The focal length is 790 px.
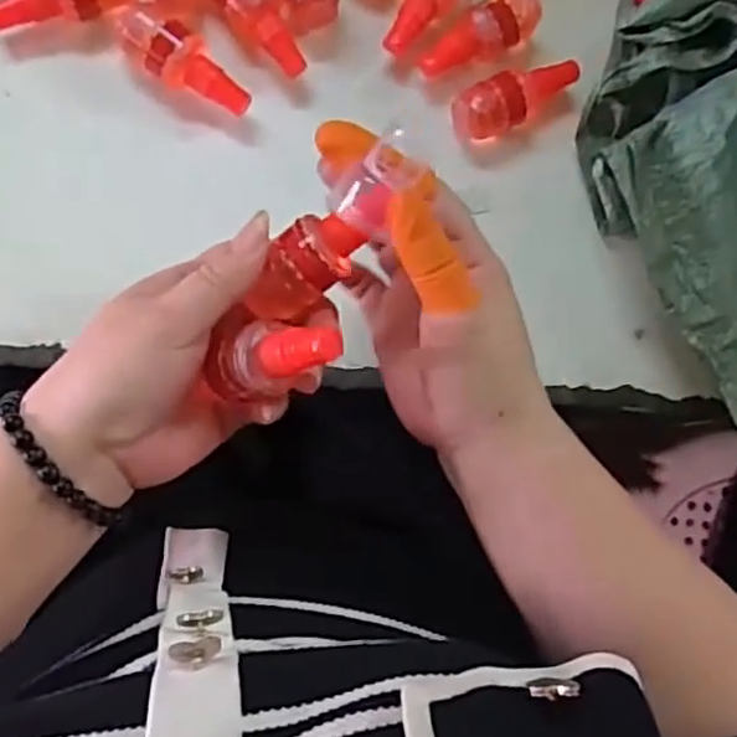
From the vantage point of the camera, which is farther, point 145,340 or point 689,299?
point 689,299

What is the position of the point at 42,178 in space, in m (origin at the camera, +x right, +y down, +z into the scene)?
(-0.174, -0.102, 0.423)

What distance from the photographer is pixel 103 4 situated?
1.380 ft

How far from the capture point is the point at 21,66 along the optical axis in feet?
1.38

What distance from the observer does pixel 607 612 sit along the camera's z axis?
1.120ft

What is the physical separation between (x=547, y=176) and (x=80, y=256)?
0.27 metres

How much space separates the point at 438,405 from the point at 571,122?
0.729 feet

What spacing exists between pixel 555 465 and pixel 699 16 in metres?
0.29

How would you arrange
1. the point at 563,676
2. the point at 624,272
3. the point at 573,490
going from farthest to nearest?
the point at 624,272 → the point at 573,490 → the point at 563,676

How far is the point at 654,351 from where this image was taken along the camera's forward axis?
0.47 m

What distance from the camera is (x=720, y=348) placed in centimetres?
44.5

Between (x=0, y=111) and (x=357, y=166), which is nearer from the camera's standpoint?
(x=357, y=166)

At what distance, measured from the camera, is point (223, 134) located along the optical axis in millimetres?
436

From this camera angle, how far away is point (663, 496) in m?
0.74

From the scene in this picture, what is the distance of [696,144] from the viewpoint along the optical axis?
0.44m

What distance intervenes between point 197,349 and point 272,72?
0.672ft

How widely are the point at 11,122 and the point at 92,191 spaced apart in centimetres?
5.3

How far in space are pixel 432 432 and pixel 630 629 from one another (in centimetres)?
12.0

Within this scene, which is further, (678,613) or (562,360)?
(562,360)

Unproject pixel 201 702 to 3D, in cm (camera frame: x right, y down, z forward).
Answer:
(-5.2, 10.5, 24.8)

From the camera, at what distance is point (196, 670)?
0.26 meters

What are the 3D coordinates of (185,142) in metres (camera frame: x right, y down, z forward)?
(-0.101, -0.125, 0.436)

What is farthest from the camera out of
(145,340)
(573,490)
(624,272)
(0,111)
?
(624,272)
